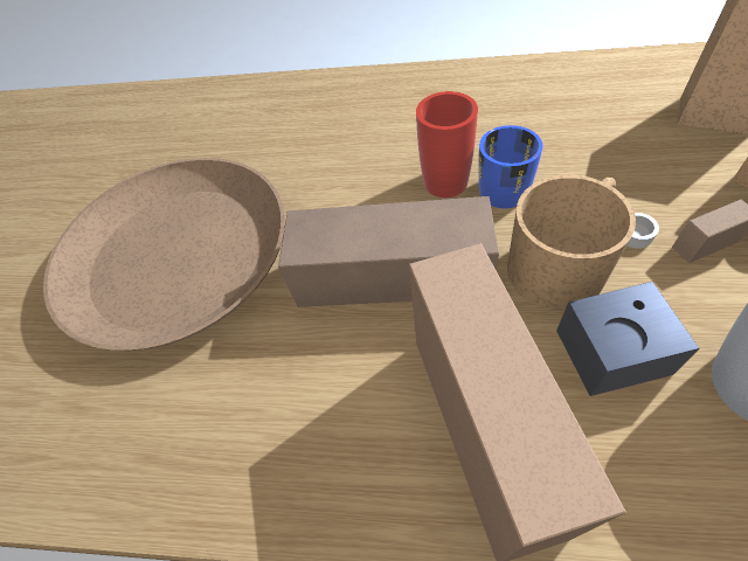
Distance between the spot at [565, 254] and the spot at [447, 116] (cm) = 20.1 centimeters
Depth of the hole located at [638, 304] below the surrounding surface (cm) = 0.8 centimeters
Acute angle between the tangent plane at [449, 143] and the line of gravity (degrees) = 1°
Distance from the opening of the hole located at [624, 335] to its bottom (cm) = 0.3 centimeters
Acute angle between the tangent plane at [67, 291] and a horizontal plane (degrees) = 39°
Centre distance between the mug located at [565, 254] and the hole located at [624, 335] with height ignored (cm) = 9.4 centimeters
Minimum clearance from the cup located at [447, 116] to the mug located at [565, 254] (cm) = 8.2 centimeters
